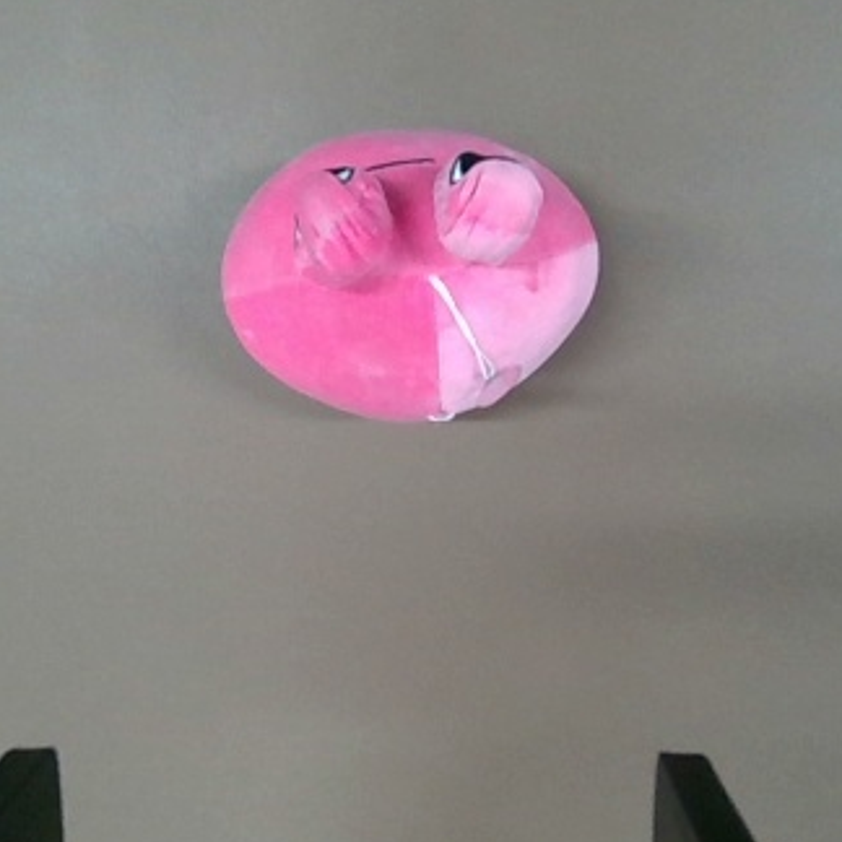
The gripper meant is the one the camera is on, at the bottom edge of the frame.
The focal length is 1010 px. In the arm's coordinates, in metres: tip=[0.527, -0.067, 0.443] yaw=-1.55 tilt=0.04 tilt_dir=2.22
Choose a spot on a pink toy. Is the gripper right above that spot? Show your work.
Pink toy: pixel (409, 271)
Going straight down, the gripper lands at: (430, 451)
Offset right in the picture ≈ -0.003 m
Offset up in the picture ≈ 0.101 m
Picture right, in the arm's axes = (cos(yaw), sin(yaw)) = (cos(-1.55), sin(-1.55)) = (0.021, -1.000)
Picture up, in the arm's axes = (-sin(yaw), cos(yaw)) = (1.000, 0.021)
Move = offset right × picture right + offset up × picture up = -0.003 × (0.021, -1.000) + 0.101 × (1.000, 0.021) = (0.101, 0.005) m
Target = tip + move = (0.527, -0.067) + (0.101, 0.005) = (0.628, -0.062) m
Length of the move = √(0.101² + 0.005²) = 0.101 m
Lined up (within 0.02 m)? 0.101 ≥ 0.02, so no
